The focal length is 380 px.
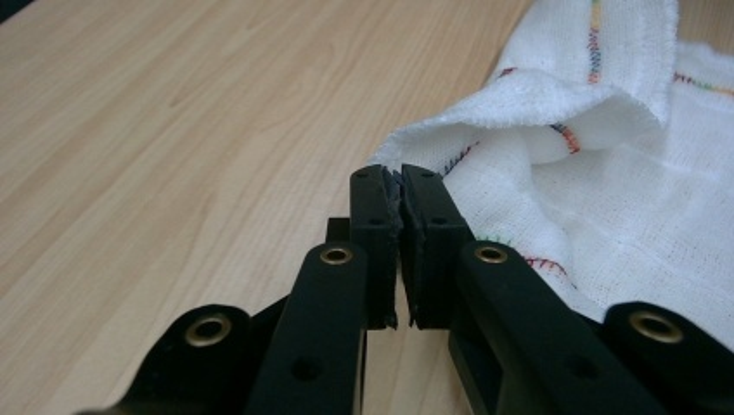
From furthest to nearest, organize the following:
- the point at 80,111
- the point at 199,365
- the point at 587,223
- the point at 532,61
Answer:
the point at 80,111 > the point at 532,61 > the point at 587,223 > the point at 199,365

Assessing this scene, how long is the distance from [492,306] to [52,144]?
0.256 metres

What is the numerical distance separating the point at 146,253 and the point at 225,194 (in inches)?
1.75

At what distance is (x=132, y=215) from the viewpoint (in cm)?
18.4

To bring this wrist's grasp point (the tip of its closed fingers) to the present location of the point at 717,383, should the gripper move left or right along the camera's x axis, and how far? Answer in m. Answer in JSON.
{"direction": "right", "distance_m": 0.037}

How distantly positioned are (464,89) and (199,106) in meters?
0.152

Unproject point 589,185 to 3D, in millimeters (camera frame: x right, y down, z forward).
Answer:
(100, -10, 168)

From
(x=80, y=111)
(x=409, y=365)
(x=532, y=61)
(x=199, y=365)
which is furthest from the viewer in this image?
(x=80, y=111)

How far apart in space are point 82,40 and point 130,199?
155 mm

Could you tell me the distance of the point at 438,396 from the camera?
134 mm

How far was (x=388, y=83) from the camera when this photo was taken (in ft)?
0.705

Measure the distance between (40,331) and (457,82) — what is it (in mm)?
233

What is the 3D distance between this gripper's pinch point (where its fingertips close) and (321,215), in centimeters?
7.1

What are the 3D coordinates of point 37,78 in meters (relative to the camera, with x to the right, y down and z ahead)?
(-0.215, -0.084, 0.243)

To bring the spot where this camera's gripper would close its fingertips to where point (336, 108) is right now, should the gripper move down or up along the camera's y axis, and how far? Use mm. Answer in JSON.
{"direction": "up", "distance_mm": 57}

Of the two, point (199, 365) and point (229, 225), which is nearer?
point (199, 365)

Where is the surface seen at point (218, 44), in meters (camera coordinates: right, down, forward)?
(-0.097, -0.108, 0.246)

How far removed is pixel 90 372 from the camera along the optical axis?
14.8cm

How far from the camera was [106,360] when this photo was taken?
150 mm

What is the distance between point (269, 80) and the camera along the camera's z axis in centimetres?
22.4

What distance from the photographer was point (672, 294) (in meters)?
0.145

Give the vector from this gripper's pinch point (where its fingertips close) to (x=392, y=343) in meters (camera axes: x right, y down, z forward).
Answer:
(0.000, 0.050, 0.033)

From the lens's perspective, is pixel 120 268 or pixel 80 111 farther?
pixel 80 111

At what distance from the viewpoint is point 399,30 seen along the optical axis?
0.781 ft

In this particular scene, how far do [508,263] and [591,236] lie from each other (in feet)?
0.357

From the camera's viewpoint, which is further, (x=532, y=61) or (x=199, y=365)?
(x=532, y=61)

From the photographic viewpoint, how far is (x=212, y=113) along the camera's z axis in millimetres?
215
